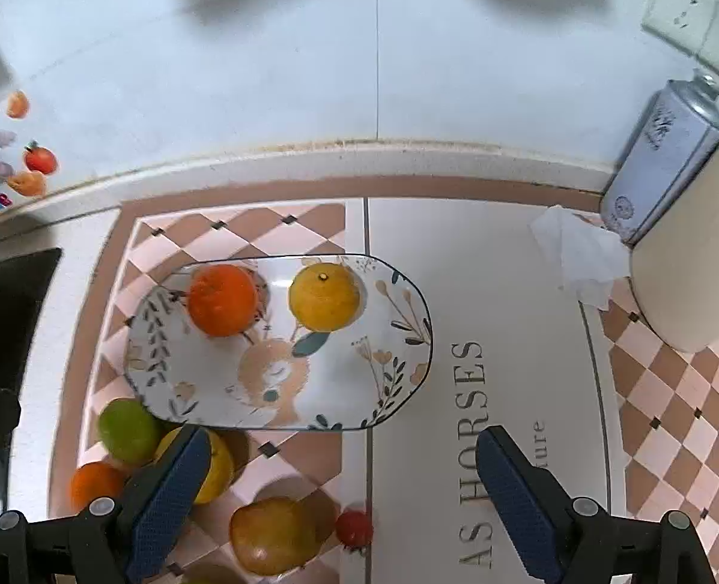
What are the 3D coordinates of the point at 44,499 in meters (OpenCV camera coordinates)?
(-0.337, 0.213, 0.241)

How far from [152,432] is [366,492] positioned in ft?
0.604

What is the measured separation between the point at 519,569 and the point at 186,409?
319 mm

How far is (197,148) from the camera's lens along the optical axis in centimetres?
38.8

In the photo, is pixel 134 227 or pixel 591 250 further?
pixel 134 227

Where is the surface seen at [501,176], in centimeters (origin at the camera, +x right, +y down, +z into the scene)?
(17.6, -14.6, 42.3)

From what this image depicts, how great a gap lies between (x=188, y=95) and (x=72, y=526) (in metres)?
0.392

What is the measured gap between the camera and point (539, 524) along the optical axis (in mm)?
64

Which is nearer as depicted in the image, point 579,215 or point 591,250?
point 591,250

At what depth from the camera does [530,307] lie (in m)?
0.344

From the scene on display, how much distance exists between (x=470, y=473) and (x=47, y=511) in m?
0.433

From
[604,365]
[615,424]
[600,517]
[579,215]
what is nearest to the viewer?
[600,517]

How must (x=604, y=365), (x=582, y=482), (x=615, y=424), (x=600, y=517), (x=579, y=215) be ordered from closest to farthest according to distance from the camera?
(x=600, y=517) < (x=582, y=482) < (x=615, y=424) < (x=604, y=365) < (x=579, y=215)

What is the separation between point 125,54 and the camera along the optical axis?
0.847ft

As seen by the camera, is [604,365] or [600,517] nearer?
[600,517]

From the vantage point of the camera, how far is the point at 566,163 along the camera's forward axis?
1.302 feet

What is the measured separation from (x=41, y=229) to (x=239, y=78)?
1.373 feet

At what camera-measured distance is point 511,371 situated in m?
0.313

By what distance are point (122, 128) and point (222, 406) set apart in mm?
337

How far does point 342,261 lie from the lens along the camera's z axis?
1.122ft

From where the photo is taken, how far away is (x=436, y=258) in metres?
0.373

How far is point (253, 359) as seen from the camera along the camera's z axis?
12.39 inches

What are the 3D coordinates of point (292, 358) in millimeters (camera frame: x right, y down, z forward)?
(-58, 57, 315)
